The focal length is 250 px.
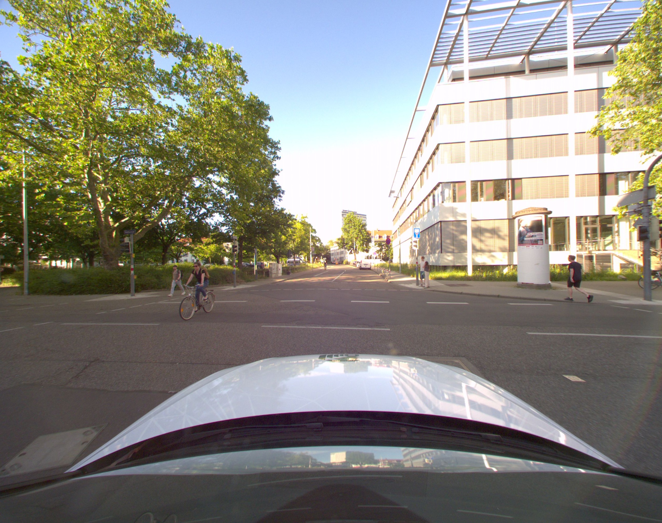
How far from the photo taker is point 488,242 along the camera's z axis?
23368mm

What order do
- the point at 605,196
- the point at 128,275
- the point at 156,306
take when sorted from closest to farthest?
the point at 156,306 < the point at 128,275 < the point at 605,196

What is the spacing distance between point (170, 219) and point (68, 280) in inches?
340

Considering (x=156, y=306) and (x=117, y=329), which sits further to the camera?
(x=156, y=306)

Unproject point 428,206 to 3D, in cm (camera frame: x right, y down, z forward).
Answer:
(1085, -621, 2891)

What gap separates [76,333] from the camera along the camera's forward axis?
6080 millimetres

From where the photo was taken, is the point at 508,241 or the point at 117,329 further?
the point at 508,241

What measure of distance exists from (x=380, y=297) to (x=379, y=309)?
9.33 ft

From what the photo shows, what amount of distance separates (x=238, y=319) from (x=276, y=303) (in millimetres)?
2577

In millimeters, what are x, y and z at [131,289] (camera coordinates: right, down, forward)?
(-10950, 1569, 13298)

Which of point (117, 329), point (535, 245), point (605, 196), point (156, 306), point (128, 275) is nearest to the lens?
point (117, 329)

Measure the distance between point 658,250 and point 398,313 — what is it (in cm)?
2361

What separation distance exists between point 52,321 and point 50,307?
5.46 meters

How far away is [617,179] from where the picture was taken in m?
22.8

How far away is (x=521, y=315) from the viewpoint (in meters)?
6.84

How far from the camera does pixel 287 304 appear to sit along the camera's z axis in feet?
30.1

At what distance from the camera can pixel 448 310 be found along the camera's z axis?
759 cm

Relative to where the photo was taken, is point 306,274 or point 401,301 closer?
point 401,301

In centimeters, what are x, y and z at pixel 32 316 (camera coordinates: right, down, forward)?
(-1091, 199, 890)

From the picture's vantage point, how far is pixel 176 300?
476 inches

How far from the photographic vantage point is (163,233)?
24.8 metres

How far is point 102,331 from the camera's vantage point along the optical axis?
612cm

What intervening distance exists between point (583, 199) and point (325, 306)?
27322mm
